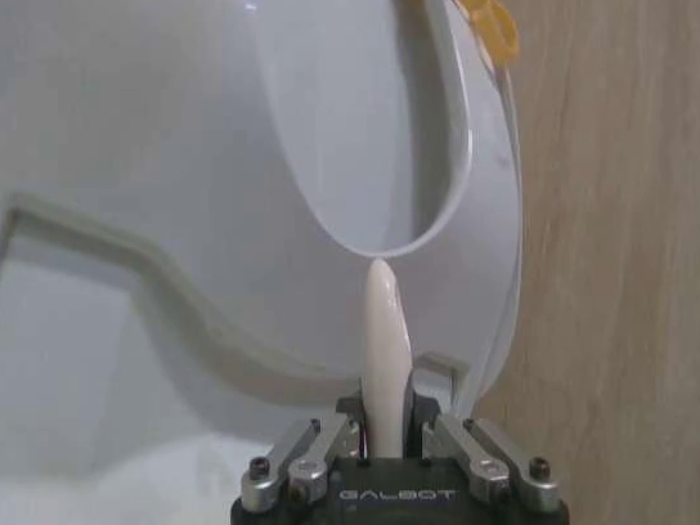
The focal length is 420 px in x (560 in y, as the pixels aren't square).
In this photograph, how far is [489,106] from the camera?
387mm

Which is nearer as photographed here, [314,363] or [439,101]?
[314,363]

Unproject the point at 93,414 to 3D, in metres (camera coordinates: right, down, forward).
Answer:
(-0.125, 0.056, 0.205)

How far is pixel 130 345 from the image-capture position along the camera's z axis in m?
0.216

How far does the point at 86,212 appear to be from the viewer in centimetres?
19.1

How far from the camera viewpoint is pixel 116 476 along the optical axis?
20.8 centimetres

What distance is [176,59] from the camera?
19.7 centimetres

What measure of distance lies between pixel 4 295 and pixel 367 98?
28.3cm

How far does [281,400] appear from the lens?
27.0 centimetres

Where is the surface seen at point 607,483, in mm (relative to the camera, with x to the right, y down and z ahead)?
(333, 214, 509)

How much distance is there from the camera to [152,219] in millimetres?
205

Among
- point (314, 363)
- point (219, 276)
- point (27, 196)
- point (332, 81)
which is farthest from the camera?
point (332, 81)

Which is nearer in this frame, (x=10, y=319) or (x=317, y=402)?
(x=10, y=319)

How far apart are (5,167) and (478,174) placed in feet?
0.994

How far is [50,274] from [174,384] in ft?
0.231

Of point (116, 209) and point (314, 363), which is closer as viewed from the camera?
point (116, 209)

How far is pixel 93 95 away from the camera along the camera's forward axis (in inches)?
7.17

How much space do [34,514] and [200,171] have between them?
0.134 meters

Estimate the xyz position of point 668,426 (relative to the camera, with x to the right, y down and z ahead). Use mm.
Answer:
(388, 150, 478)

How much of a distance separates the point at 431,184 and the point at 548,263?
0.367 meters

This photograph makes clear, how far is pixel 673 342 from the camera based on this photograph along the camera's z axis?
1.628 feet

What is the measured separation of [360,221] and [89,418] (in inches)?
8.72

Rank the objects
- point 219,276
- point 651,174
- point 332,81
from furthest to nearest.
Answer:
point 651,174
point 332,81
point 219,276
